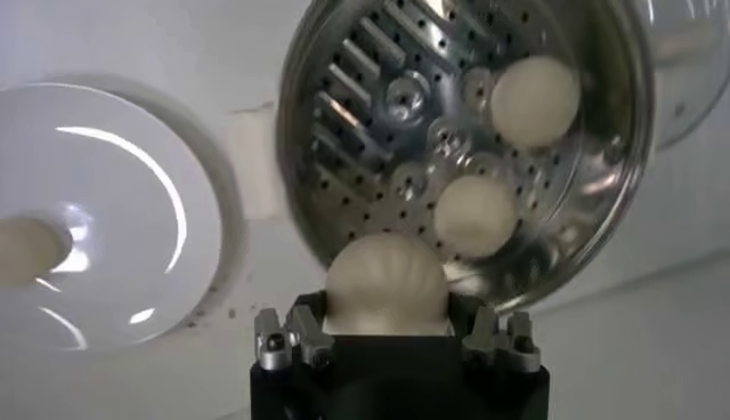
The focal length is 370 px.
Depth of the point at (172, 390) from the viewer in meters? Tell me briefly. 0.523 m, roughly.
how far away is the point at (428, 221) from the camera in this shot
[meters] Tell me briefly. 0.364 m or so.
What's the depth of the point at (153, 337) in this frame in meters? Tell me briefly. 0.475 m, roughly.
